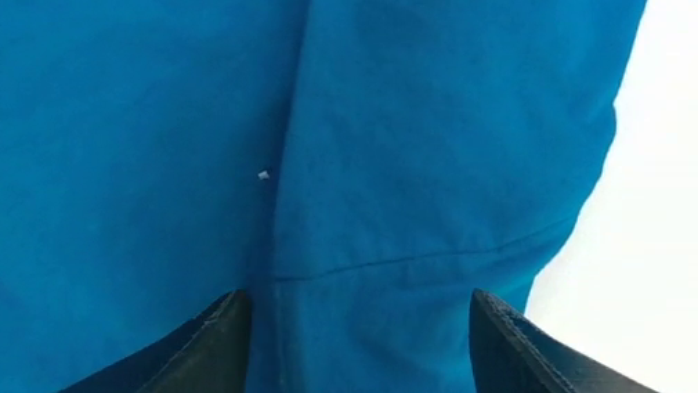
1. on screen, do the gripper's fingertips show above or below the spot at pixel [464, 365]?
In the photo, the gripper's fingertips are above the spot at pixel [464, 365].
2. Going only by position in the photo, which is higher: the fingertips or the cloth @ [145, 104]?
In the photo, the cloth @ [145, 104] appears higher than the fingertips.
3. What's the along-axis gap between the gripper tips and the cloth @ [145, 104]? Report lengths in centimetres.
Around 2.6 cm to go.
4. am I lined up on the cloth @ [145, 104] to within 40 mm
No
